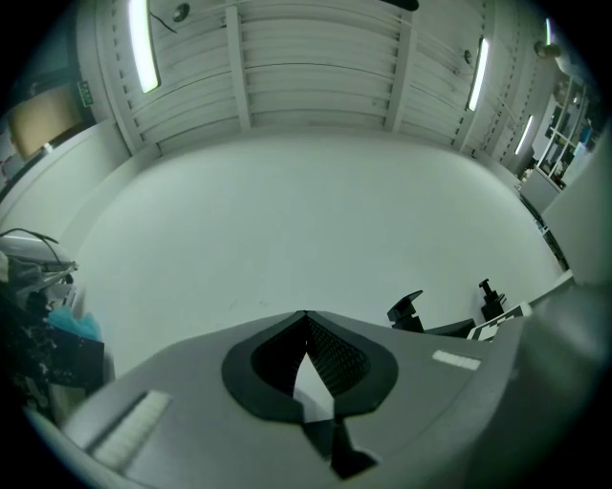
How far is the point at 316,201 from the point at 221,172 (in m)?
0.621

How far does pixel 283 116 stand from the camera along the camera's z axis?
4.867 feet

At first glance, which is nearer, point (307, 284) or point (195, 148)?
point (307, 284)

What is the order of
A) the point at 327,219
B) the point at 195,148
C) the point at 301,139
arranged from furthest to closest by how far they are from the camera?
the point at 195,148 → the point at 301,139 → the point at 327,219

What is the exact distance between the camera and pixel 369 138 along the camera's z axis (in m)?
1.169

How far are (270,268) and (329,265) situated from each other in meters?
0.151

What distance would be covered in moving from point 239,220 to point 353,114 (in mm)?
2239

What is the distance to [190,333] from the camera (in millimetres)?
247

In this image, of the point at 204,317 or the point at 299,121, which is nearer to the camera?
the point at 204,317

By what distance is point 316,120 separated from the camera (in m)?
1.577

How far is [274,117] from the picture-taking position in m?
1.471

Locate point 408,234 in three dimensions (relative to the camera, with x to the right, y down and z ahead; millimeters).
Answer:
(338, -26, 418)

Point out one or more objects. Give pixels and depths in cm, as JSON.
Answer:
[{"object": "faucet", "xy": [405, 311], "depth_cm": 21.9}]

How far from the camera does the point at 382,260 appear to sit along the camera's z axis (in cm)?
36.4

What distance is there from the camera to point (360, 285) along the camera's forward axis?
1.068 feet

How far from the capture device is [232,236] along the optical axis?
1.389 feet

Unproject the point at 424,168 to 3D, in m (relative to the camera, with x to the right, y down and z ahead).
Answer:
(0.841, -0.530, 0.795)

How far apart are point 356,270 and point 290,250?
0.181 meters
